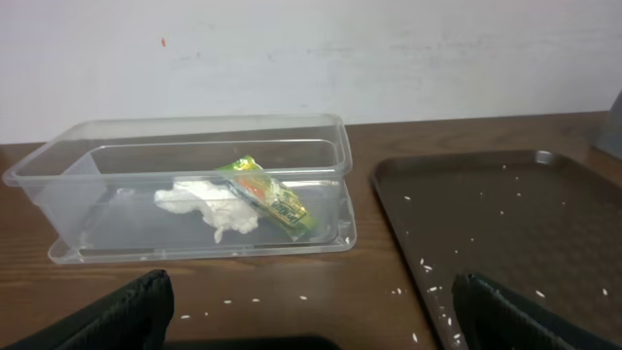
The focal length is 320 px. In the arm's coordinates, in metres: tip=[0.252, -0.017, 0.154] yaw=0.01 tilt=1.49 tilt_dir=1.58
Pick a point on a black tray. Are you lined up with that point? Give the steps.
Black tray: pixel (519, 209)
Where the gripper would land, going straight down: below the picture
Error right in the picture ≈ 0.246 m
Error up in the picture ≈ 0.241 m
Picture right, in the arm's axes = (cos(yaw), sin(yaw)) = (cos(0.01), sin(0.01)) = (1.000, 0.010)
Picture up, in the arm's axes = (-sin(yaw), cos(yaw)) = (-0.010, 1.000)
Move = error right * picture right + error up * picture up = 0.246 * (1.000, 0.010) + 0.241 * (-0.010, 1.000) = (0.244, 0.243) m
Goal = tip + move = (0.252, -0.017) + (0.244, 0.243) = (0.496, 0.226) m
Distance to move = sqrt(0.244^2 + 0.243^2) = 0.344 m
Lined up (within 0.02 m)? 0.344 >= 0.02, so no
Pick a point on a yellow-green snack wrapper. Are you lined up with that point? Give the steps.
Yellow-green snack wrapper: pixel (273, 197)
Where the gripper would land, going straight down: below the picture
Error right in the picture ≈ -0.039 m
Error up in the picture ≈ 0.180 m
Picture right, in the arm's axes = (cos(yaw), sin(yaw)) = (cos(0.01), sin(0.01)) = (1.000, 0.010)
Picture up, in the arm's axes = (-sin(yaw), cos(yaw)) = (-0.010, 1.000)
Move = error right * picture right + error up * picture up = -0.039 * (1.000, 0.010) + 0.180 * (-0.010, 1.000) = (-0.041, 0.180) m
Goal = tip + move = (0.252, -0.017) + (-0.041, 0.180) = (0.211, 0.163) m
Distance to move = sqrt((-0.041)^2 + 0.180^2) = 0.185 m
Lined up (within 0.02 m)? 0.185 >= 0.02, so no
